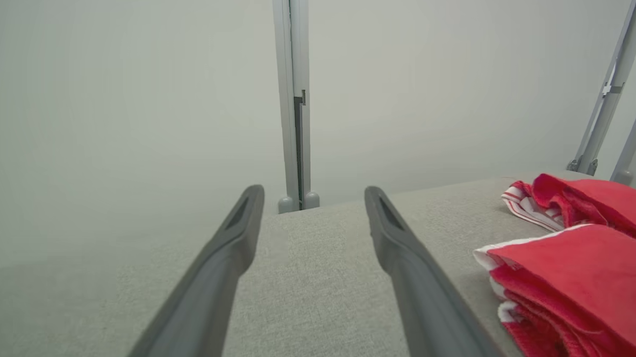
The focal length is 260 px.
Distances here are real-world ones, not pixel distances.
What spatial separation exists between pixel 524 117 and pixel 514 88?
118 mm

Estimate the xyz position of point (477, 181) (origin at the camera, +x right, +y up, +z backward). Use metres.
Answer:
(0.305, -0.006, -0.493)

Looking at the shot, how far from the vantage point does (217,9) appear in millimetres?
487

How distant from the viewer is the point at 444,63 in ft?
2.136

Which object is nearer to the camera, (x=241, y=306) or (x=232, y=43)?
(x=241, y=306)

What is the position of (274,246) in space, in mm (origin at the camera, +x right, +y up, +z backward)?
(-52, -82, -322)

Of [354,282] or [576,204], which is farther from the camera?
[576,204]

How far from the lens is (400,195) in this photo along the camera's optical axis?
42.8 centimetres

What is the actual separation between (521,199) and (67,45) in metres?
0.784

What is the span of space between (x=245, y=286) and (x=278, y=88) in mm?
441

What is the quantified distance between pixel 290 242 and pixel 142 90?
441 millimetres

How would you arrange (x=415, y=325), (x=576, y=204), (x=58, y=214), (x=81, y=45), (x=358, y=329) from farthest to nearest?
(x=58, y=214), (x=81, y=45), (x=576, y=204), (x=358, y=329), (x=415, y=325)

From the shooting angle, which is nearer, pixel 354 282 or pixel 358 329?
pixel 358 329

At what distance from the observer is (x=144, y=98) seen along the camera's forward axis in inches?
20.38

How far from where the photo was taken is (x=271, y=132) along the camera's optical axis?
0.615 m

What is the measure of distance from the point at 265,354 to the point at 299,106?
1.701 feet

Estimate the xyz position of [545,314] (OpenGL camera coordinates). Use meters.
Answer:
(0.166, -0.100, -0.183)

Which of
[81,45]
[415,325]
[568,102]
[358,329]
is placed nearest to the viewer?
[415,325]

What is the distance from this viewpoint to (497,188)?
0.453 metres

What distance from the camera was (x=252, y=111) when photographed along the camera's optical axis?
58.4cm

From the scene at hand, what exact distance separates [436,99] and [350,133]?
0.254 metres

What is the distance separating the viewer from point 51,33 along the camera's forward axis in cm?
43.5

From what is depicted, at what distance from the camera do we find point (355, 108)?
64.2 cm
